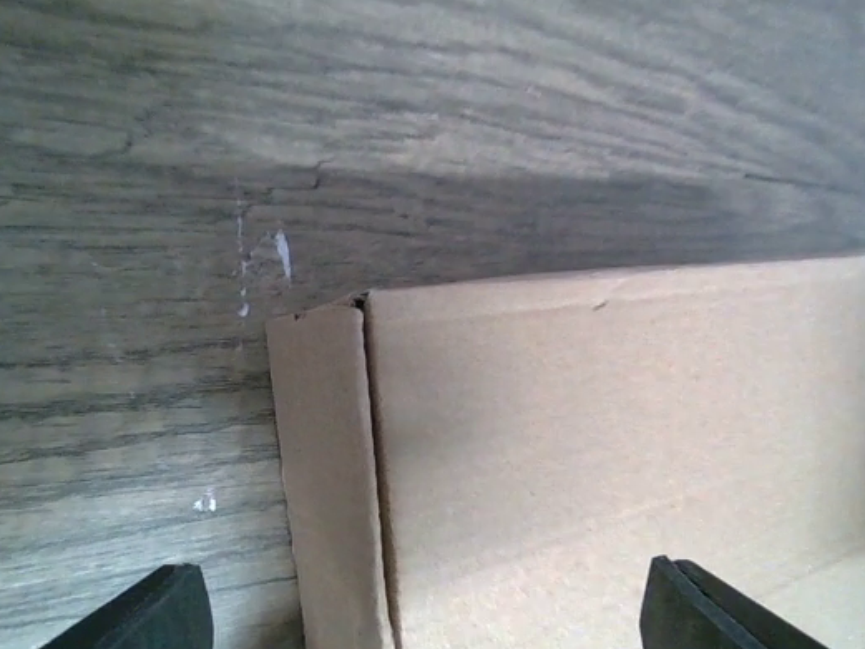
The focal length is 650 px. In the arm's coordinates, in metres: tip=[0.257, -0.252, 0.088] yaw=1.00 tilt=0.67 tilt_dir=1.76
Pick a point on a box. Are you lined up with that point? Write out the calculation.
Box: pixel (500, 442)
Where the gripper would land if lowered straight down: (337, 545)
Error right in the image ≈ 0.032 m
Error up in the image ≈ 0.019 m
Image right, in the arm's axes = (cos(yaw), sin(yaw)) = (cos(1.00), sin(1.00)) = (0.540, 0.841)
Image up, in the arm's axes = (-sin(yaw), cos(yaw)) = (-0.841, 0.540)
Move = error right × image right + error up × image up = 0.032 × (0.540, 0.841) + 0.019 × (-0.841, 0.540) = (0.001, 0.037) m
New position = tip + move = (0.257, -0.252) + (0.001, 0.037) = (0.258, -0.215) m
Length of the move = √(0.001² + 0.037²) = 0.037 m
Lined up (within 0.02 m)? 0.037 ≥ 0.02, so no
